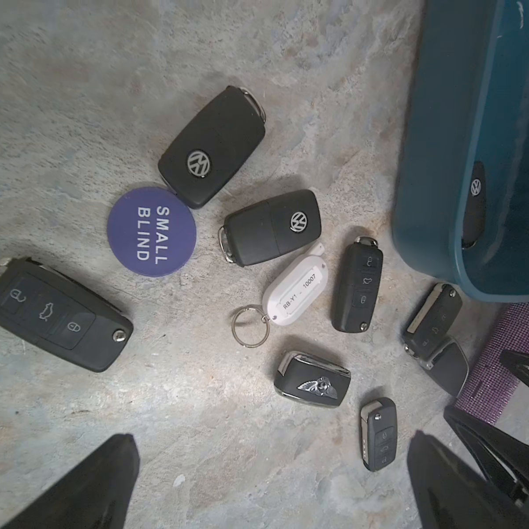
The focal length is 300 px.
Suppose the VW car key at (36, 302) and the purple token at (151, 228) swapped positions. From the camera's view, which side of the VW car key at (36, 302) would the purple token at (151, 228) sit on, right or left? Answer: Left
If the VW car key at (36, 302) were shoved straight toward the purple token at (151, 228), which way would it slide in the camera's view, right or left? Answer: Right
